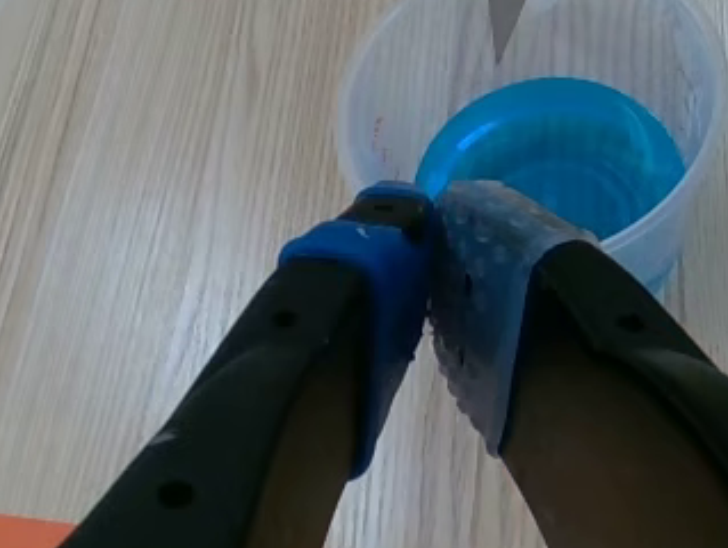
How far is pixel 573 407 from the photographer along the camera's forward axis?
0.315 ft

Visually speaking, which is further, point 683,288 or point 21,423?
point 21,423

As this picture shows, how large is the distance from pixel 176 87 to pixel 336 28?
71 millimetres

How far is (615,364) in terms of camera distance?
0.283 feet

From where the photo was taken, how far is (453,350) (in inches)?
4.96

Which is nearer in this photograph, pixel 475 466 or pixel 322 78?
pixel 475 466

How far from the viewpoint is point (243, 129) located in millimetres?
351

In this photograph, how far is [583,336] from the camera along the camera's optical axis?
9.1cm

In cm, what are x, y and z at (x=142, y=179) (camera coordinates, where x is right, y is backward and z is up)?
(-8.9, -35.6, 3.8)

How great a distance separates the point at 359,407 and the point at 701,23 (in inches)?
5.76

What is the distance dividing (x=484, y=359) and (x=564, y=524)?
0.023 metres

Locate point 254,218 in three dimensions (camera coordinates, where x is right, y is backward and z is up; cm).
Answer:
(-4.1, -33.3, 2.1)

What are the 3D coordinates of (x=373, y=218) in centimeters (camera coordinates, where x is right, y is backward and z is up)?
(0.1, -11.5, 0.7)

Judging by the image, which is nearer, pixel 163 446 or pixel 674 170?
pixel 163 446

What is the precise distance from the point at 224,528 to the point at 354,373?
3.7 centimetres

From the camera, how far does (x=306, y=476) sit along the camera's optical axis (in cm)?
8.6

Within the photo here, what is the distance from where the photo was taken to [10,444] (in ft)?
1.067

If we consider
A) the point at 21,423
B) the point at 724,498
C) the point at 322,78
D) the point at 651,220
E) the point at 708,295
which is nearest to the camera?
the point at 724,498

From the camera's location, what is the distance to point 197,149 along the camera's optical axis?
1.160 feet

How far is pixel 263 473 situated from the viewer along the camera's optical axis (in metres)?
0.072

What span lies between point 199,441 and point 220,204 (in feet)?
0.891

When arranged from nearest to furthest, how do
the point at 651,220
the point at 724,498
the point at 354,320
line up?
the point at 724,498
the point at 354,320
the point at 651,220

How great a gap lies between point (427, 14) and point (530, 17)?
0.030 metres
